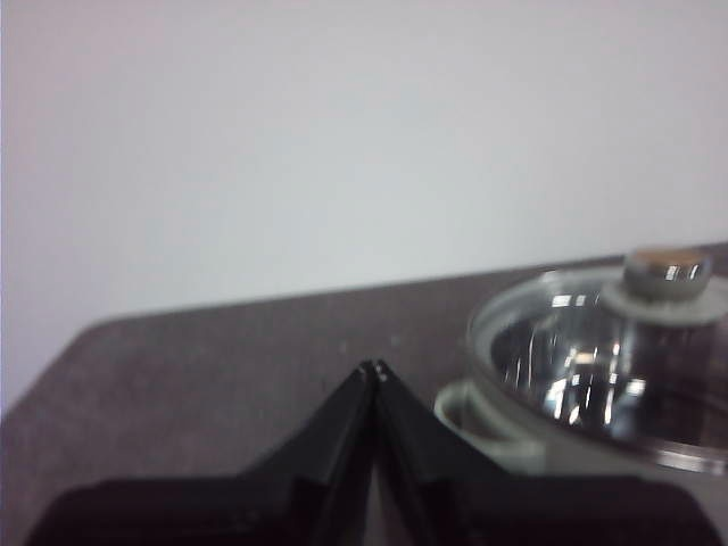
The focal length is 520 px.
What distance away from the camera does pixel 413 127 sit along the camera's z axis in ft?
2.514

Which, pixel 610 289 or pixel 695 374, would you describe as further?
pixel 695 374

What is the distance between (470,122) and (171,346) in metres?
0.534

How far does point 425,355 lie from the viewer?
615 millimetres

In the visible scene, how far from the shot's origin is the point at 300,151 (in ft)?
2.481

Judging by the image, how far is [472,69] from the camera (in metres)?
0.749

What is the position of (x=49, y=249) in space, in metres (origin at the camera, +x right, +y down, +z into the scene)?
(-0.468, -0.035, 0.753)

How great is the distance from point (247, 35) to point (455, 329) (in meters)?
0.478

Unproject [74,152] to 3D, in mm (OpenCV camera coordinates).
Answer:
(-410, -166, 715)

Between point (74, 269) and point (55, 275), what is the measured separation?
0.030 meters

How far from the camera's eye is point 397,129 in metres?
0.764

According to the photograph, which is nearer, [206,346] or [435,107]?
[206,346]

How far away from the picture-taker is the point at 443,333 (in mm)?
662

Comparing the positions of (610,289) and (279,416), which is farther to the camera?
(279,416)

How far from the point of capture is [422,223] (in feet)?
2.701

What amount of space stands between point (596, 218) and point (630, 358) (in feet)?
1.672

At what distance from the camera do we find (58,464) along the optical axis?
48.0 centimetres

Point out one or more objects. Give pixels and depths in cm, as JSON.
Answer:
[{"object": "lid", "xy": [614, 354], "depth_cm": 41.3}]
